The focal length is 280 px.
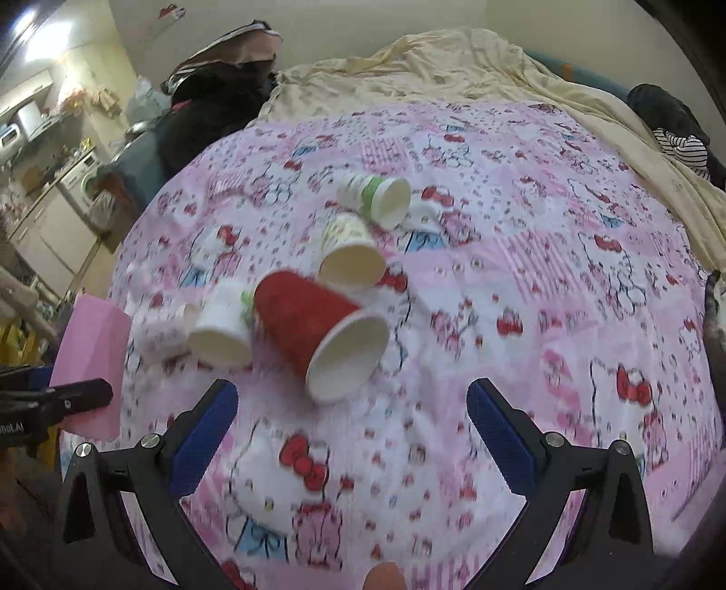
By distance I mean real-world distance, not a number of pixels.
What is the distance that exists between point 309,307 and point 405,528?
194 mm

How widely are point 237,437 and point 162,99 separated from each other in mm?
1301

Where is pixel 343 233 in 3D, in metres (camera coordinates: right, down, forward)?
(-0.008, -0.071, 0.285)

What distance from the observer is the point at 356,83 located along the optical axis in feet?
2.900

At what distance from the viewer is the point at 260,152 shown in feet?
1.923

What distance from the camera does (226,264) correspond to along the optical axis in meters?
0.381

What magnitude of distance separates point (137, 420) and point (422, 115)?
82.7 cm

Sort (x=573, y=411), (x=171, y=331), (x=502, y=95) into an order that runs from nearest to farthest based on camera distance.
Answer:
(x=573, y=411) → (x=171, y=331) → (x=502, y=95)

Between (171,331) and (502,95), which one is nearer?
(171,331)

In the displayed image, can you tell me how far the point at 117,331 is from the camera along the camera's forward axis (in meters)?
0.146

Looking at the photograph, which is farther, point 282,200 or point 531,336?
point 282,200

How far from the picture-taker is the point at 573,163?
1.259ft

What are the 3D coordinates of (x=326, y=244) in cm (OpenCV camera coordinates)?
(-2.6, -6.0, 29.0)

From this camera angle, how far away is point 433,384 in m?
0.239

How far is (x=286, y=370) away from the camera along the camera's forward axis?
27.2cm

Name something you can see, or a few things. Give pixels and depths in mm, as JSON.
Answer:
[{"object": "Hello Kitty bedsheet", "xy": [522, 255], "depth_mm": 283}, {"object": "red paper cup", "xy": [314, 327], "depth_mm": 201}]

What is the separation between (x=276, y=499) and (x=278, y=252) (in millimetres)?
305

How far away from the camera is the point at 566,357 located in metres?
0.206
